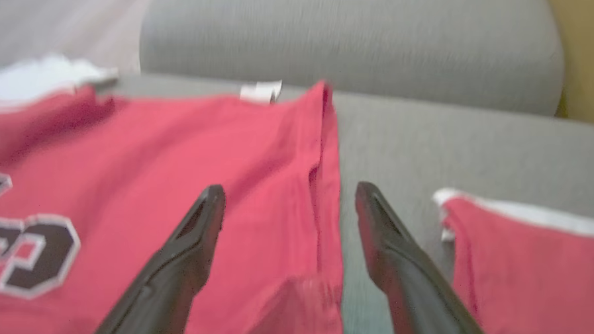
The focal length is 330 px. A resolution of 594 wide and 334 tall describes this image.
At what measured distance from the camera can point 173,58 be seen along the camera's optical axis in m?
0.421

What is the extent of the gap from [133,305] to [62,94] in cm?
23.6

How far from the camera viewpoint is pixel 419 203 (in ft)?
0.663

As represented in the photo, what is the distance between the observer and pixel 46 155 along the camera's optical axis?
21.6 centimetres

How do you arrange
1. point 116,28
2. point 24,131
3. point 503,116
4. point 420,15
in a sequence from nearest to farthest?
point 24,131 → point 503,116 → point 420,15 → point 116,28

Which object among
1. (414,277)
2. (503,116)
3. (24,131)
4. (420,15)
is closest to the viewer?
(414,277)

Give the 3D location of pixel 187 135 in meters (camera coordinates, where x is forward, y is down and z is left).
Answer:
(0.235, -0.023, 0.080)

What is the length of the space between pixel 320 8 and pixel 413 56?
0.124 metres

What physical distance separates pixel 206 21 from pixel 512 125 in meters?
0.352

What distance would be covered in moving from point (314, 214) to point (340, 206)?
0.020 m

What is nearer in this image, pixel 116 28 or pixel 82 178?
pixel 82 178

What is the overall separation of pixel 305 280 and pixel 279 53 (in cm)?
31.2

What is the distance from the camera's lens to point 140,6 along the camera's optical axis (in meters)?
1.099

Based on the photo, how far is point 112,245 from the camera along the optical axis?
6.79 inches

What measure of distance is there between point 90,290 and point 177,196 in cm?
6.6

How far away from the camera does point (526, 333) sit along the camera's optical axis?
11.7cm

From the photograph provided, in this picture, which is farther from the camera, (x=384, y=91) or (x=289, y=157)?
(x=384, y=91)

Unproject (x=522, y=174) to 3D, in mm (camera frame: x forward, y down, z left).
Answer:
(224, 5, -153)

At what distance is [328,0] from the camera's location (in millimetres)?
396

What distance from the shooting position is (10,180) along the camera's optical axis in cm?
20.2

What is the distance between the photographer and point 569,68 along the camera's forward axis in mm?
423

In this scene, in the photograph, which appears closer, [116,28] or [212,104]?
[212,104]

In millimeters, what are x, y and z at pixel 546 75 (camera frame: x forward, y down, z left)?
(366, -103, -278)
